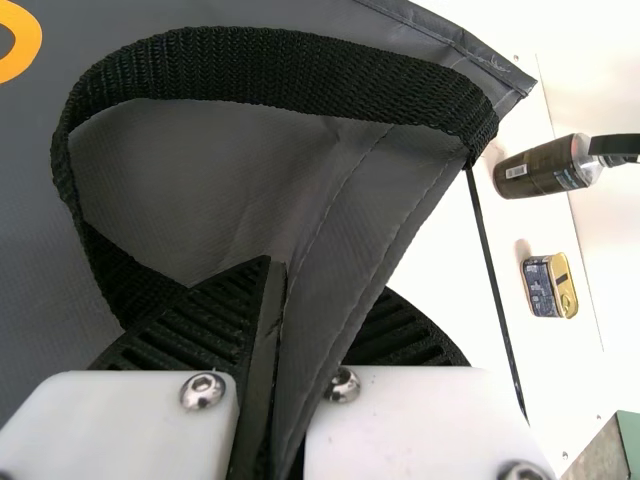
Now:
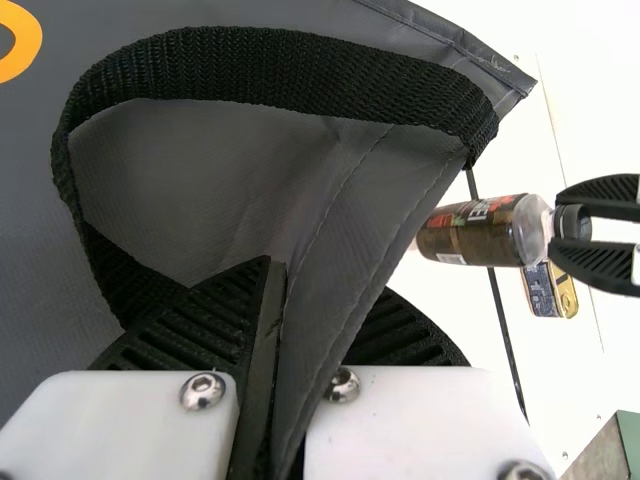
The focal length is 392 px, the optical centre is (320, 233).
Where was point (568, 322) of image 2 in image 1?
[568, 322]
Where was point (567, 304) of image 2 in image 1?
[567, 304]
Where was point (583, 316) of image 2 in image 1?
[583, 316]
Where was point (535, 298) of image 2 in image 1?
[535, 298]
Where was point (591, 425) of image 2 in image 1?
[591, 425]
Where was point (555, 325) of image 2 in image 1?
[555, 325]
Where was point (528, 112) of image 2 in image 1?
[529, 112]
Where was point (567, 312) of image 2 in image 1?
[567, 312]
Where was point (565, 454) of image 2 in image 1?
[565, 454]
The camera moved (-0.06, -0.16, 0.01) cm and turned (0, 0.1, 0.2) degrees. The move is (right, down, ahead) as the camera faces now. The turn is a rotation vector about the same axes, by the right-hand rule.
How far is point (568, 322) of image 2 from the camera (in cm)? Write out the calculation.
Match in image 1: (568, 322)
Lens distortion: small
Without the rotation = (568, 322) rotated by (0, -0.1, -0.2) degrees = (567, 321)
Disparity in x = 567 − 568 = -1 px, too small to triangulate
Depth ≈ 66.4 cm
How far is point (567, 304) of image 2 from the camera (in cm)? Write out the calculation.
Match in image 1: (567, 304)
Lens distortion: small
Without the rotation = (567, 304) rotated by (0, -0.1, -0.2) degrees = (566, 303)
Disparity in x = 566 − 567 = -1 px, too small to triangulate
Depth ≈ 58.4 cm
